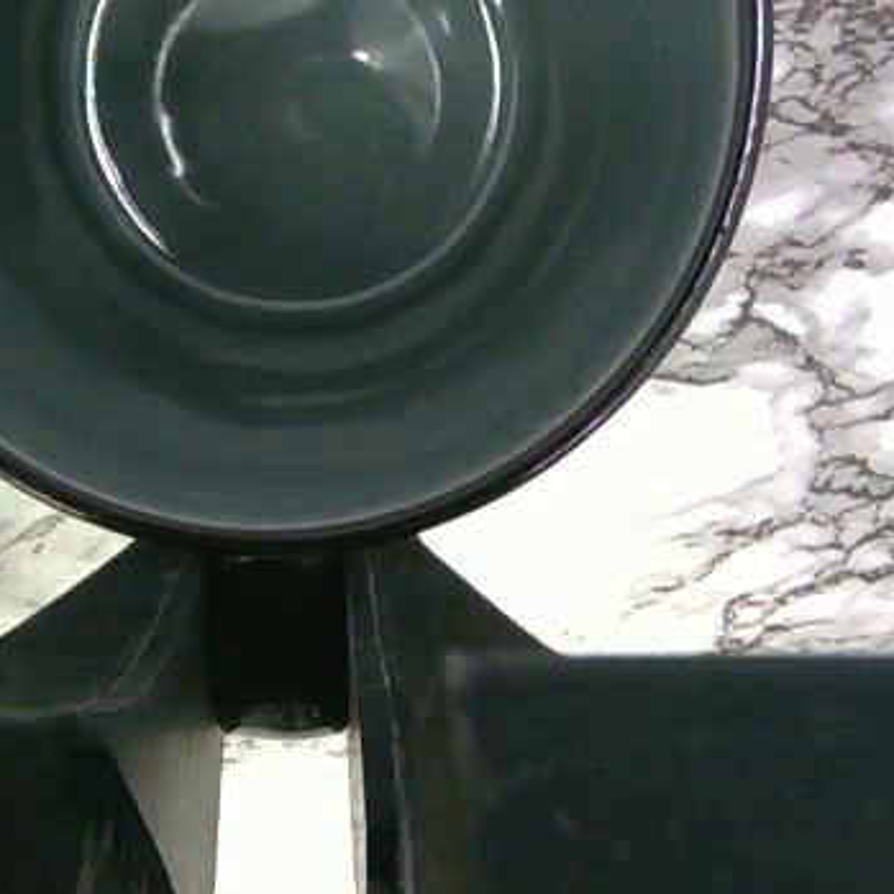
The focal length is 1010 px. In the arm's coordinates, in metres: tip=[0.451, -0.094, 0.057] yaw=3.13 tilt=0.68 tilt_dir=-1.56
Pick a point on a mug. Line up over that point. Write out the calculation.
Mug: pixel (262, 111)
Going straight down, the gripper lands at: (299, 419)
Error right in the picture ≈ -0.003 m
Error up in the picture ≈ 0.055 m
Picture right, in the arm's axes = (cos(yaw), sin(yaw)) = (cos(3.13), sin(3.13)) = (-1.000, 0.012)
Picture up, in the arm's axes = (-sin(yaw), cos(yaw)) = (-0.012, -1.000)
Move = error right * picture right + error up * picture up = -0.003 * (-1.000, 0.012) + 0.055 * (-0.012, -1.000) = (0.002, -0.055) m
New position = tip + move = (0.451, -0.094) + (0.002, -0.055) = (0.453, -0.149) m
Distance to move = sqrt(0.002^2 + (-0.055)^2) = 0.055 m
Lined up before the move (within 0.02 m)? 0.055 >= 0.02, so no
